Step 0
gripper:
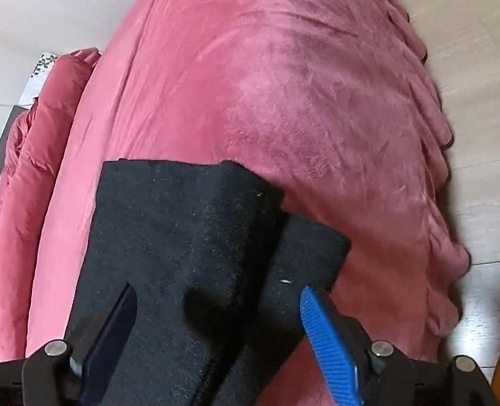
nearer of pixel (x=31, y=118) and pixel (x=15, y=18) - Pixel (x=31, y=118).
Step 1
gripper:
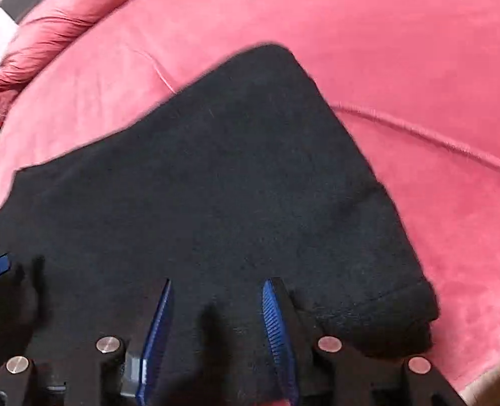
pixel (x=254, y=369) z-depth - 13 cm.
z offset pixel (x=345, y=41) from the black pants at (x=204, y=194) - 6 cm.
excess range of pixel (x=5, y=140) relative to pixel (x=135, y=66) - 21 cm.
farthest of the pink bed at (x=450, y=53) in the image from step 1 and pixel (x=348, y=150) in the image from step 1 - The pink bed at (x=450, y=53) in the image from step 1.
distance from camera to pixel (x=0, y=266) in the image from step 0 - 81 cm.
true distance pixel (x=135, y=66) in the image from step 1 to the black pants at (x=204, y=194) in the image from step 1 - 31 cm.
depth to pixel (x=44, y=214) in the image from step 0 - 92 cm.
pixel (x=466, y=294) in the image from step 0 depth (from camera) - 37 cm.
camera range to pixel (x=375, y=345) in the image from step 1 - 12 cm.
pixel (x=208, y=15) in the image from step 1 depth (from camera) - 39 cm.
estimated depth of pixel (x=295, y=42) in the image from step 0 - 22 cm.
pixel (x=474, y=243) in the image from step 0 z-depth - 39 cm.
